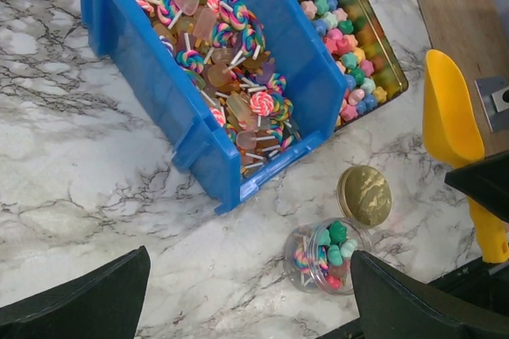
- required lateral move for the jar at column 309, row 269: right
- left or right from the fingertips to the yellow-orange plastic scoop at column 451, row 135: right
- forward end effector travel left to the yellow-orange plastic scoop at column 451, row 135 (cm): 19.6
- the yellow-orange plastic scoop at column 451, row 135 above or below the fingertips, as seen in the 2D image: above
